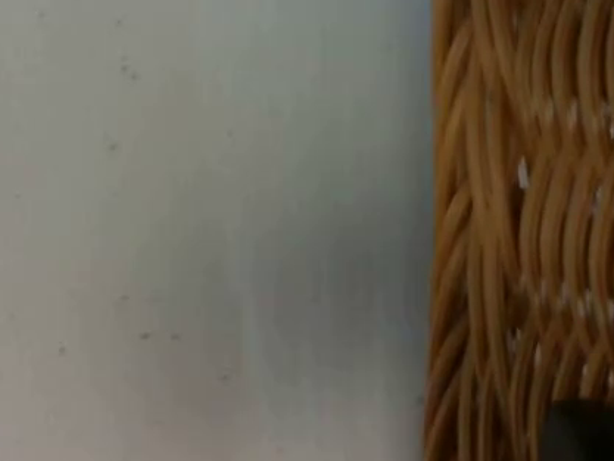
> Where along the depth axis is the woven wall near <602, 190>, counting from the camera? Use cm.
Approximately 11.0 cm.
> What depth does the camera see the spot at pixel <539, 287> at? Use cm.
Roughly 12.0 cm from the viewpoint.
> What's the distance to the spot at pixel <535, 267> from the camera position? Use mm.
About 121 mm from the camera.
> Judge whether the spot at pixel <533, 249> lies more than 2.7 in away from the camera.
yes
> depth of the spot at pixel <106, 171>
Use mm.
The camera is 159 mm from the spot at pixel <106, 171>.
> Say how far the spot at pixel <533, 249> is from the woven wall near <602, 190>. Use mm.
About 14 mm.
